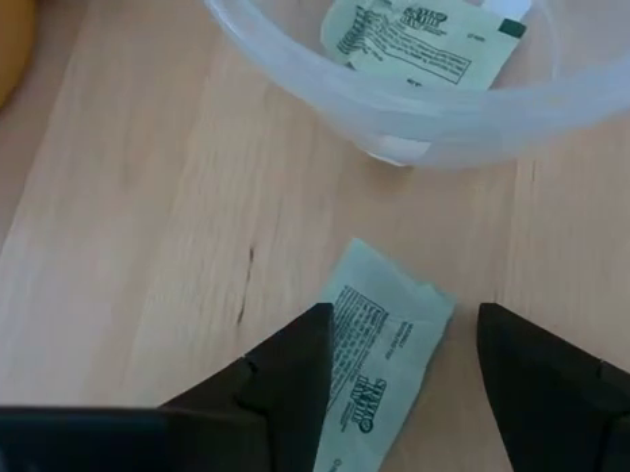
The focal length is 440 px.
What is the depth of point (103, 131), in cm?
12.8
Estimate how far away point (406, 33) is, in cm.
11.7
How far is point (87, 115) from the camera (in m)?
0.130
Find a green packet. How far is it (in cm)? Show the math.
Position in the image: (440, 42)
Edge pixels: (322, 37), (515, 47)
Apparent size = √((515 - 322)² + (47 - 37)²) = 193 px
Actual size ≈ 5.2 cm
Depth = focal length × actual size / apparent size = 440 × 5.2 / 193 = 11.9 cm
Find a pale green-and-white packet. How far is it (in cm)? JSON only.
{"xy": [392, 310], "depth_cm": 10.8}
